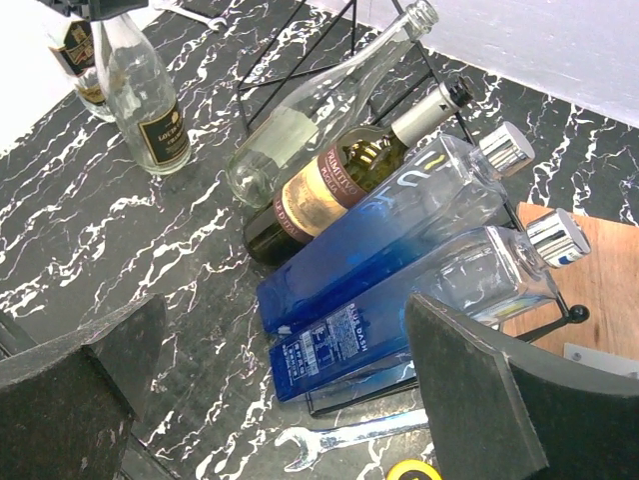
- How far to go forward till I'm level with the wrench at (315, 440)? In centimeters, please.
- 5.4 centimeters forward.
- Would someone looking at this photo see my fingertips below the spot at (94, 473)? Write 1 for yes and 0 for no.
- 0.
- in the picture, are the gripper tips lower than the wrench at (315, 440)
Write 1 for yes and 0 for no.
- 0.
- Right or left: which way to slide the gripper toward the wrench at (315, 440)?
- I'm going with right.
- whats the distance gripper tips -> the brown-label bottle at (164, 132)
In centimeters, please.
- Estimated at 44.4 centimeters.
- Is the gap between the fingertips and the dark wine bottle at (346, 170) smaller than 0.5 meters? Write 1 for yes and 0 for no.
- 1
